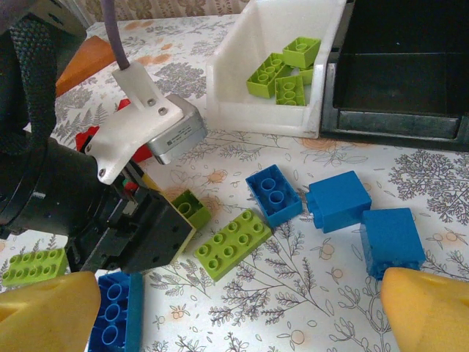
1. I'm about to grab the flat green lego. How wide is it? I need it in inches.
1.3 inches
2. Camera-to-flat green lego range? I need it in inches.
9.6 inches
3. From end to end, how long is the flat green lego? I need it in inches.
2.4 inches
